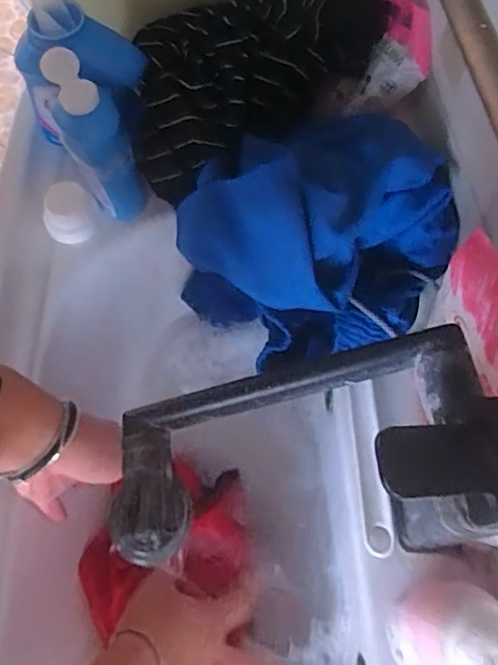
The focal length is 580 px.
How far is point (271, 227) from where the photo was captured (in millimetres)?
478

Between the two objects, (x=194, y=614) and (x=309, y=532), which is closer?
(x=194, y=614)

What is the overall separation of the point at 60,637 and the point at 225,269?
315 millimetres

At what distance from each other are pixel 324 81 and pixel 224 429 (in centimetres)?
37.4

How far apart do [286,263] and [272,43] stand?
21.6 centimetres

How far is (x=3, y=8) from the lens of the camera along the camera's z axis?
182.9cm

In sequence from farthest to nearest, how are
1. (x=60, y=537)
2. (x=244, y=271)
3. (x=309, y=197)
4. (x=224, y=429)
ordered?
(x=224, y=429), (x=60, y=537), (x=244, y=271), (x=309, y=197)

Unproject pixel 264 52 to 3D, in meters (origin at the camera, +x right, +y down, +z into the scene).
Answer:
(0.016, -0.273, 0.511)

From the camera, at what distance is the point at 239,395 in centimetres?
34.6

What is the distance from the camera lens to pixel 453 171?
504 mm

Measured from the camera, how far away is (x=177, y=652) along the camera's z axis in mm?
513

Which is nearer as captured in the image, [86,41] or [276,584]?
[86,41]

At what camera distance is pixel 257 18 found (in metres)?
0.482

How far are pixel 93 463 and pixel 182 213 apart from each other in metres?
0.214

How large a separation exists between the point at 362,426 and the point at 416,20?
1.276 ft

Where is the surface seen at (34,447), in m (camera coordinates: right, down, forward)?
(-0.151, 0.069, 0.453)

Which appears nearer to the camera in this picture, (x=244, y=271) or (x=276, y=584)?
(x=244, y=271)

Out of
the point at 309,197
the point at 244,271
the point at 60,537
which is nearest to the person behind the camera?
the point at 309,197

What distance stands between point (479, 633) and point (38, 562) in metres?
0.363

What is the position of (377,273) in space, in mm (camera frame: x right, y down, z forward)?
(117, -60, 535)

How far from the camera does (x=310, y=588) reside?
60.3 cm

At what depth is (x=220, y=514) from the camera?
0.634 metres

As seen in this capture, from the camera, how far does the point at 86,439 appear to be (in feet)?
1.593
